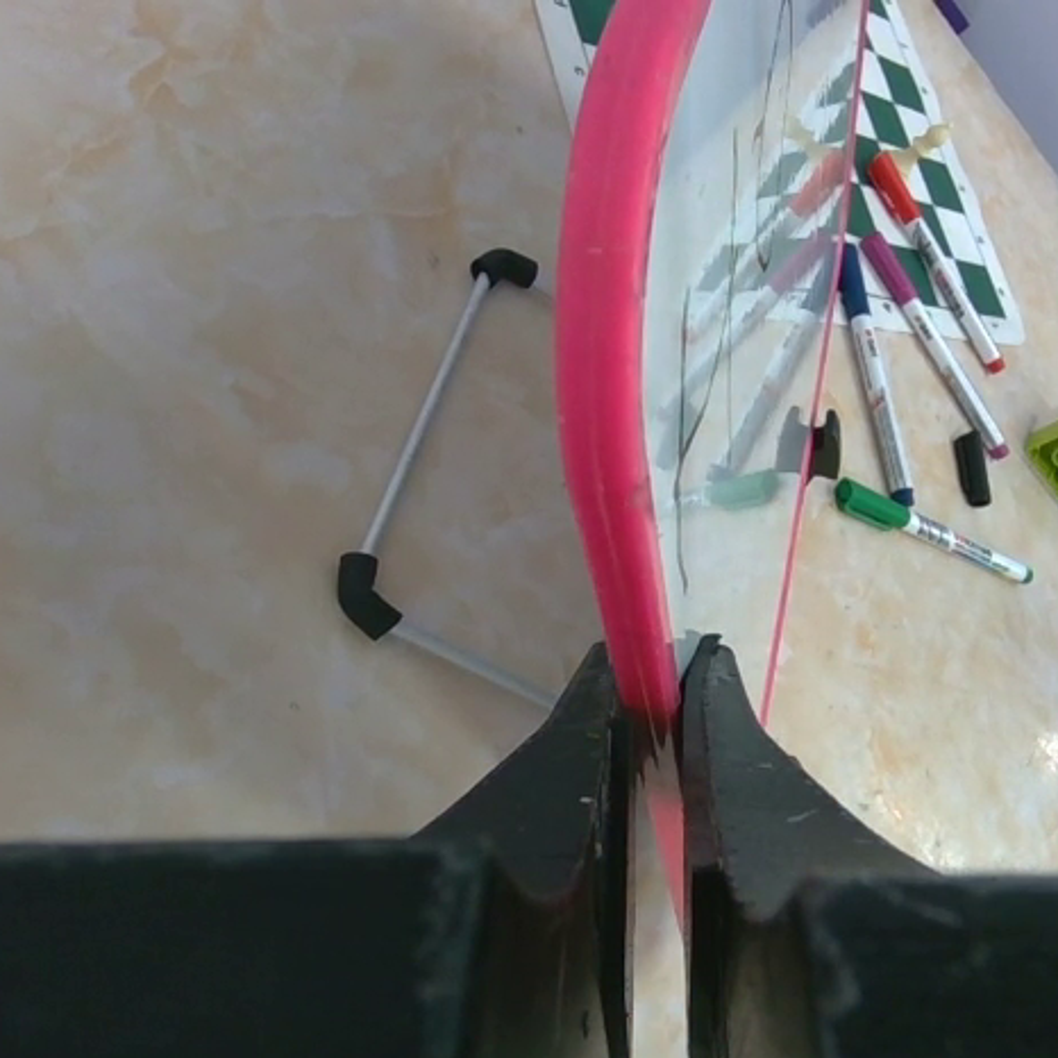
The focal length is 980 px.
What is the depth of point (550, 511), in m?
0.34
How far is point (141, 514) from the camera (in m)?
0.25
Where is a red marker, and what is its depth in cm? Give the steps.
Position in the image: (882, 171)
Edges: (874, 157), (996, 372)
Apparent span = sqrt((996 - 874)^2 + (372 - 157)^2) = 247 px
True span ≈ 14.1 cm
Distance = focal length * true span / apparent span = 980 * 14.1 / 247 = 55.9 cm
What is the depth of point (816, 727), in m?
0.38
